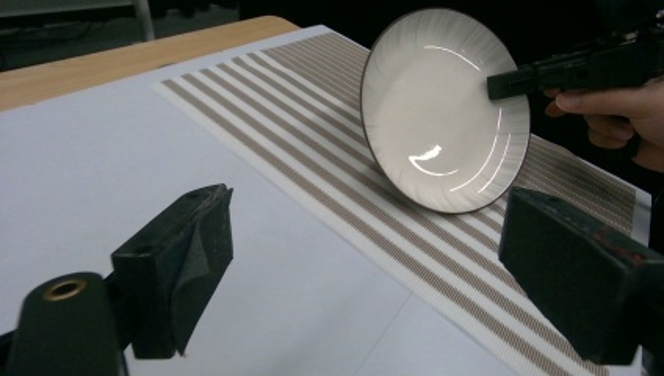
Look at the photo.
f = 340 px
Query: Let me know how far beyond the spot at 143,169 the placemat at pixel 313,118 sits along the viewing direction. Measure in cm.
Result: 8.9 cm
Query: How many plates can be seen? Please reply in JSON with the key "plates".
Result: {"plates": 1}
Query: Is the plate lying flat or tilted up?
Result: The plate is tilted up on its edge.
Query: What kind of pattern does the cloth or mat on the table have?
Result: It has brown and white stripes.
